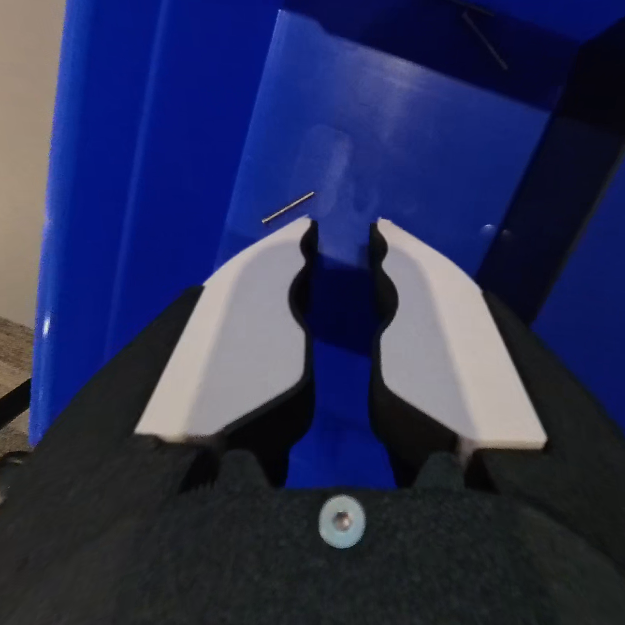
Operator: Find the real distance, not the image one, between the surface at (567, 359) and the surface at (139, 439). Report lengths in cm. Tell me briefly.
Robot: Just about 22 cm.
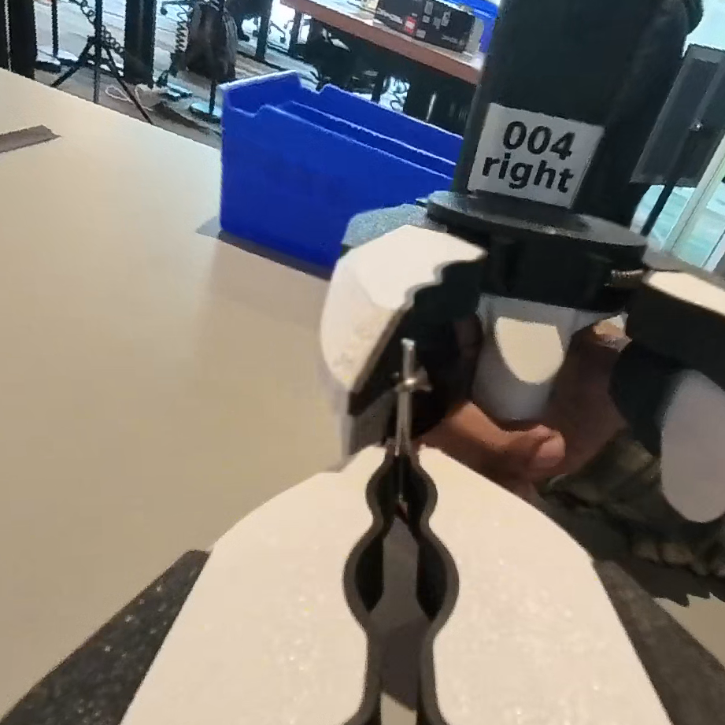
Operator: Find the real distance, not the image one, between the surface at (638, 504) and the surface at (79, 653). Report lengths in cm. Tell me briefly.
Robot: Just about 29 cm.
